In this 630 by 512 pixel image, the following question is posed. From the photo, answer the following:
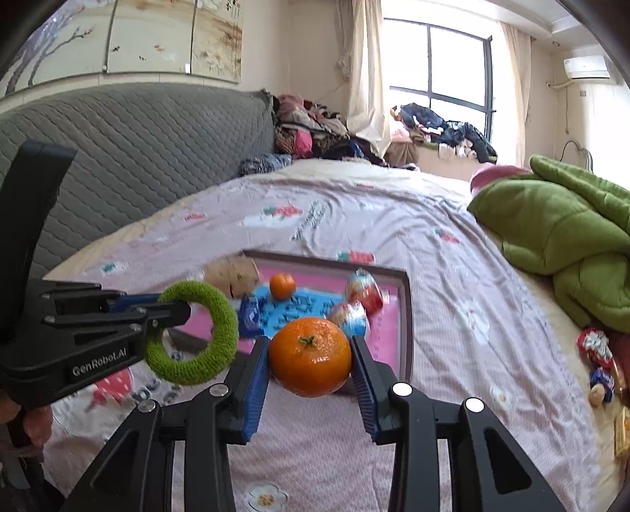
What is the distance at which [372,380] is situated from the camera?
7.7 cm

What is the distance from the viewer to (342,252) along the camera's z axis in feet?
1.685

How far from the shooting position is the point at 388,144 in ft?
7.500

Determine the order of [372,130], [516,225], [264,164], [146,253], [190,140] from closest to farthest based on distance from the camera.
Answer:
[146,253] < [516,225] < [190,140] < [264,164] < [372,130]

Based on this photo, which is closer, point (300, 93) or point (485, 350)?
point (485, 350)

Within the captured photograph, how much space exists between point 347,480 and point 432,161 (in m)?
2.937

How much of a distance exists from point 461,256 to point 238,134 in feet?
4.461

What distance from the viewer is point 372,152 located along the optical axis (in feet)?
7.156

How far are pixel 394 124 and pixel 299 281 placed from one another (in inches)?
102.92

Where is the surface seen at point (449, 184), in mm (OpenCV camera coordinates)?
(796, -443, 1280)

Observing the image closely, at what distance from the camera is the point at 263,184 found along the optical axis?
38.24 inches

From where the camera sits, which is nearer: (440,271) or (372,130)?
(440,271)

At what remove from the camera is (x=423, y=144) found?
239.6 centimetres

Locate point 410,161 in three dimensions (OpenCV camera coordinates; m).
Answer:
(1.053, -1.071, 2.475)

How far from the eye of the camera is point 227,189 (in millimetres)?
928

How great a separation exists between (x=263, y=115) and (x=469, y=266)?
1.687m

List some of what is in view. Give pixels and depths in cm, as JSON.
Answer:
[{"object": "tangerine", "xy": [309, 361], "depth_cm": 9.2}]

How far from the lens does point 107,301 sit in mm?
126
